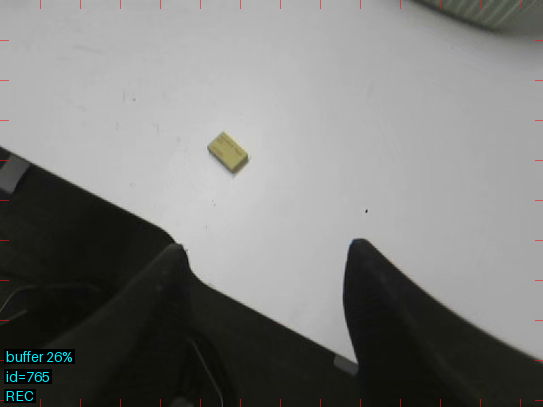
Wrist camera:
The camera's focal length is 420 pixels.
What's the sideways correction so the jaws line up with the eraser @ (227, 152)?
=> Should be 1.3 in to the left.
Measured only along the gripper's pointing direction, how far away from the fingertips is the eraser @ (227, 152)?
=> It's 9.8 in.
